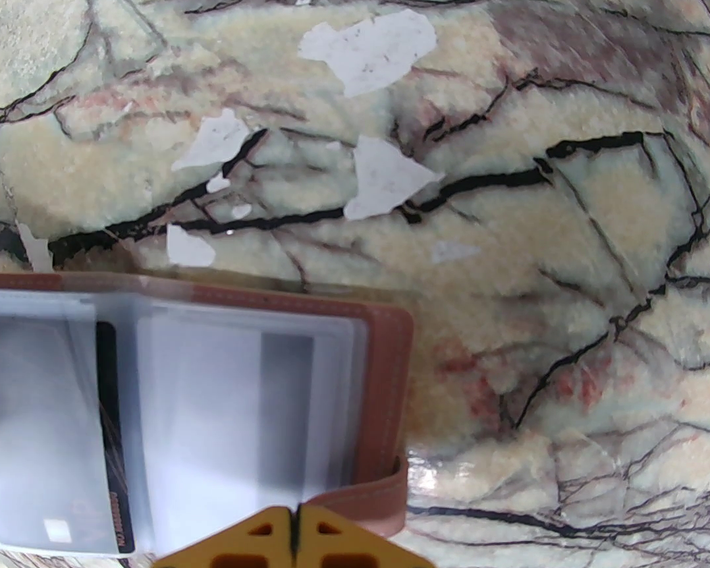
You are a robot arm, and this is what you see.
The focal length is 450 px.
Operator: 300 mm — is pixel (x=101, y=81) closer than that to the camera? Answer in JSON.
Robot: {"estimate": true}
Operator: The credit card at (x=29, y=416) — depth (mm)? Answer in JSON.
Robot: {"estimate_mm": 95}
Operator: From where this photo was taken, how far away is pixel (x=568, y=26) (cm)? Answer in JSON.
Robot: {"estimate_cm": 10.7}
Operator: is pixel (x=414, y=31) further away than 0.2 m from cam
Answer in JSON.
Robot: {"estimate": false}
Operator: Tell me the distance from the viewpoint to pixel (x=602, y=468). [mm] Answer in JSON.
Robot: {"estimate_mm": 124}
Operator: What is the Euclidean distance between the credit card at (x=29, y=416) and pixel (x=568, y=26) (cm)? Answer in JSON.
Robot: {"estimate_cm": 19.9}
